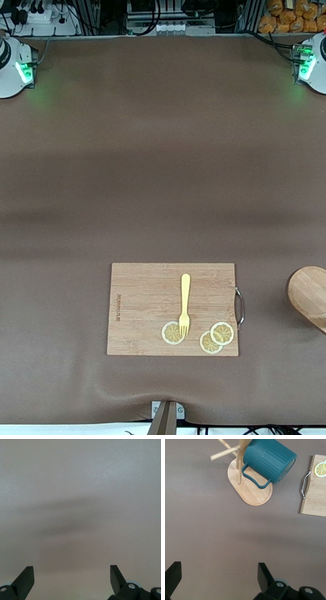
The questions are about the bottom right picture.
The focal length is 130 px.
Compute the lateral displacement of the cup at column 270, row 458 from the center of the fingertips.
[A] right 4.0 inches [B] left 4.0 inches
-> A
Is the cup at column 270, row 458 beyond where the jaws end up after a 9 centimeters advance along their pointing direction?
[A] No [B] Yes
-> B
